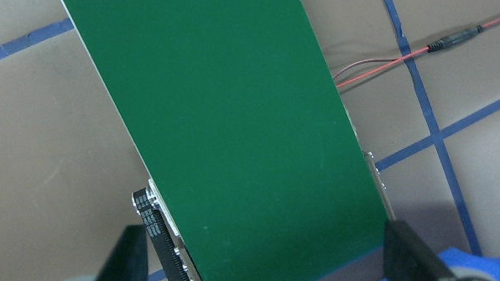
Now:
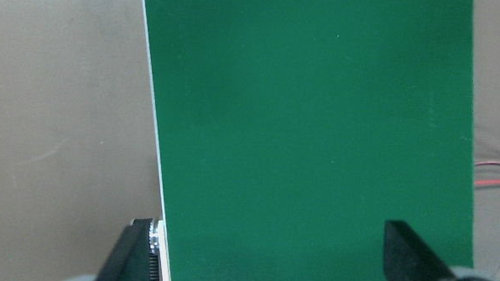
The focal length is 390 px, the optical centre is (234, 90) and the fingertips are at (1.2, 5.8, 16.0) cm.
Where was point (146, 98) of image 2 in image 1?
[110, 108]
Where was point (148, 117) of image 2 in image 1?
[116, 121]
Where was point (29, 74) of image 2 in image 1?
[17, 123]
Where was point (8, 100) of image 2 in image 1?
[8, 147]
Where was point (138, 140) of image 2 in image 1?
[115, 140]
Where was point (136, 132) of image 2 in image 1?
[112, 134]
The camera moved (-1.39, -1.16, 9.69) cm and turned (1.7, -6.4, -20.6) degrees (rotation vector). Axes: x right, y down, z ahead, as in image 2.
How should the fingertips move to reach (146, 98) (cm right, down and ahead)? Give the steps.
Match in image 1: (110, 108)
Lens distortion: small, but the point shifts too little to triangulate reliably
Estimated depth: about 25.6 cm
Right of the camera = (x - centre x) * depth / focal length = (146 - 234) * 25.6 / 390 = -5.8 cm
Down from the camera = (y - centre y) * depth / focal length = (98 - 90) * 25.6 / 390 = 0.5 cm
From the fingertips = (right, down, depth) - fingertips = (-5.8, 0.5, 25.6) - (1.2, 5.8, 16.0) = (-7.0, -5.3, 9.6) cm
Between the fingers? no
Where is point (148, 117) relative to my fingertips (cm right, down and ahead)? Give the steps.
Match in image 1: (116, 121)
Lens distortion: small
Corrected for the turn = (116, 121) rotated by (-1.7, 6.4, 20.6) degrees = (156, 97)
Parallax in y = 97 - 117 = -20 px
Pixels from centre = 97 - 90 = 7 px
Depth = (focal length * move down - pixels from centre * move ahead) / parallax = (390 * (-1.16) - 7 * 9.69) / (-20) = (-452.4 - 67.83) / (-20) = -520.23 / (-20) = 26.0 cm
Right of the camera = (x - centre x) * depth / focal length = (148 - 234) * 26.0 / 390 = -5.7 cm
Down from the camera = (y - centre y) * depth / focal length = (117 - 90) * 26.0 / 390 = 1.8 cm
From the fingertips = (right, down, depth) - fingertips = (-5.7, 1.8, 26.0) - (1.2, 5.8, 16.0) = (-6.9, -4.0, 10.0) cm
Between the fingers? no
